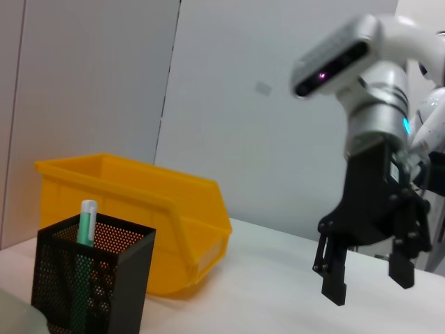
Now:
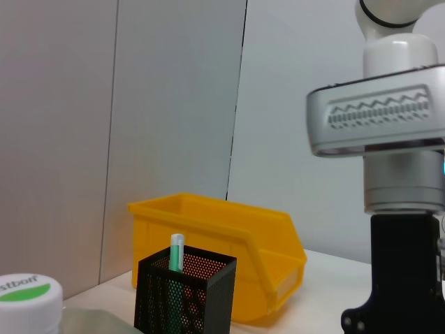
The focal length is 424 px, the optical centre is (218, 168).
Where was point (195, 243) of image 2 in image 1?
[112, 210]
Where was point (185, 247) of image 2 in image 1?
[98, 215]
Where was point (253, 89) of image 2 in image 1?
[189, 46]
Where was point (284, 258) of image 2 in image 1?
[209, 228]
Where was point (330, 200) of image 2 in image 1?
[259, 170]
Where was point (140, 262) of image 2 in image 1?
[39, 231]
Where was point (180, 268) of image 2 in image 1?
[90, 239]
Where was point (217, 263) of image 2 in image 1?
[134, 234]
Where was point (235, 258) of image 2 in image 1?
[154, 230]
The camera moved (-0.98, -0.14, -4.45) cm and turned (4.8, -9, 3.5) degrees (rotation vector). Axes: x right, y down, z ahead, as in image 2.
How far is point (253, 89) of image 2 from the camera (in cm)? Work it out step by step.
Same point in image 1: (189, 46)
Lens distortion: small
Without the rotation = (189, 46) rotated by (-4.8, 9, -3.5) degrees = (249, 84)
Disparity in y = 84 - 89 = -5 px, too small to triangulate
Estimated depth ≈ 92.9 cm
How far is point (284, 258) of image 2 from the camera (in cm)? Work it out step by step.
Same point in image 1: (209, 228)
Lens distortion: small
Without the rotation = (209, 228) rotated by (-4.8, 9, -3.5) degrees = (281, 264)
Disparity in y = 264 - 258 = 6 px, too small to triangulate
Estimated depth ≈ 61.3 cm
